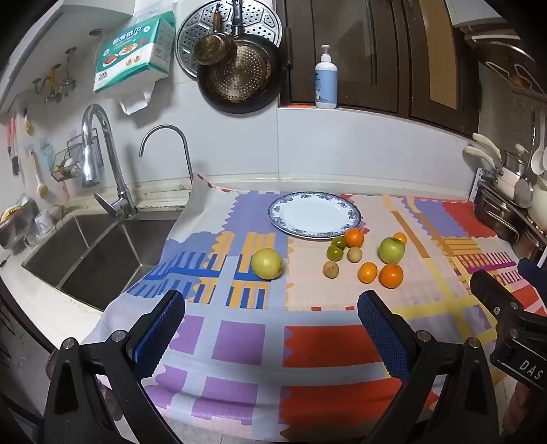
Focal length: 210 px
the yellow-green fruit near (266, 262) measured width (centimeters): 5
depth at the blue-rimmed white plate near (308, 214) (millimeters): 494
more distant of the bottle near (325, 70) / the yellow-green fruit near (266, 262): bottle
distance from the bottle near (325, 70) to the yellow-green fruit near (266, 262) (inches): 19
